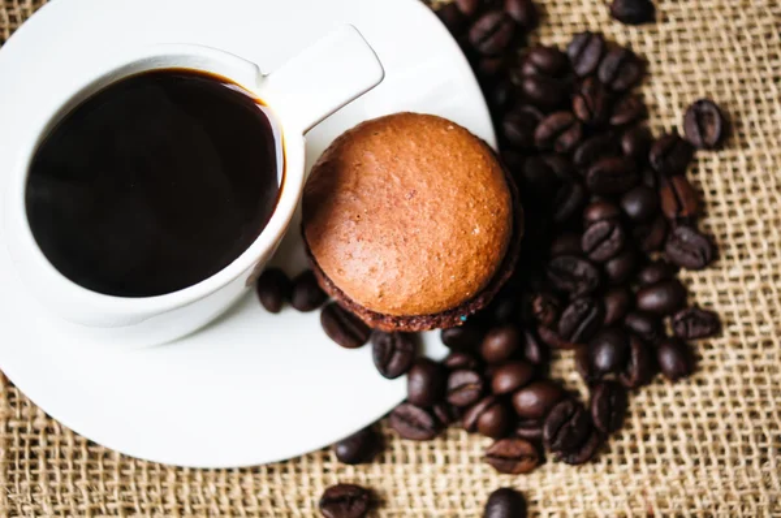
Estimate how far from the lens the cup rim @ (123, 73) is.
23.5 centimeters
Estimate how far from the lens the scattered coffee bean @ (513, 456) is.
28.1 centimeters
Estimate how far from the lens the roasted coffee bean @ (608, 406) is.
28.2 centimeters
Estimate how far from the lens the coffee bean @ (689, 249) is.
28.7 centimeters
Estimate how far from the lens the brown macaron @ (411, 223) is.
25.0 centimeters
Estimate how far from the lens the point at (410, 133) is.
25.4 centimeters
